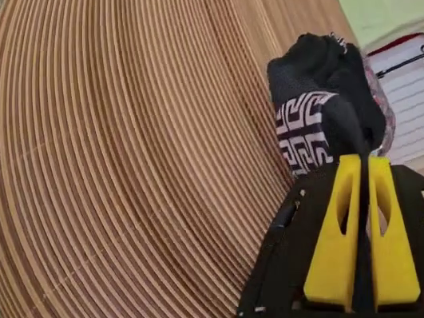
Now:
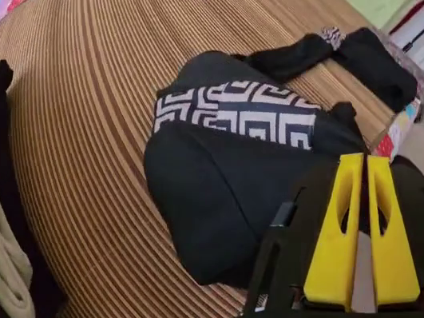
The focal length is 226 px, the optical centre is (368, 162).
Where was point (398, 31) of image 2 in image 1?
[377, 56]
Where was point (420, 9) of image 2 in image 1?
[405, 42]
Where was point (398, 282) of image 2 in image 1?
on the gripper
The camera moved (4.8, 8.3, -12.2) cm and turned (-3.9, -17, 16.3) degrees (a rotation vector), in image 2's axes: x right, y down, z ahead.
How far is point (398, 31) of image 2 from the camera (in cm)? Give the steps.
Same point in image 1: (377, 56)
Lens distortion: too large to triangulate
Depth by eye: about 236.4 cm
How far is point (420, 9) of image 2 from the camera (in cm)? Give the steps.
Same point in image 1: (405, 42)
Lens distortion: too large to triangulate
Depth by eye: about 214.4 cm
